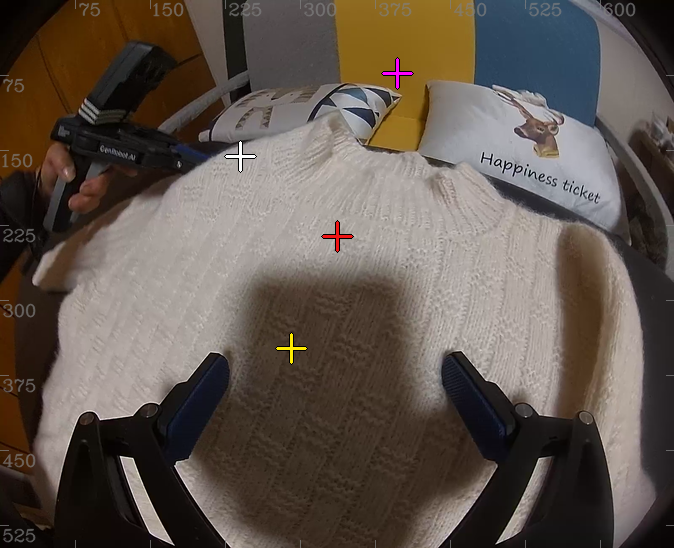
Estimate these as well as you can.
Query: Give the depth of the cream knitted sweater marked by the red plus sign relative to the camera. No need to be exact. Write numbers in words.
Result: fifteen centimetres
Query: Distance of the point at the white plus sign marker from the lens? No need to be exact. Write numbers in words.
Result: sixteen centimetres
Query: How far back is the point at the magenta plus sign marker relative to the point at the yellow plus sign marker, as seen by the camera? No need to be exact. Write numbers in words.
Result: forty centimetres
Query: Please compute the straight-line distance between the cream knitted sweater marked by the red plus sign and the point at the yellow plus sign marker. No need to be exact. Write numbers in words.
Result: seven centimetres
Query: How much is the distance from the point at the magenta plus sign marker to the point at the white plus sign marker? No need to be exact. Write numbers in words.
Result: sixty-three centimetres
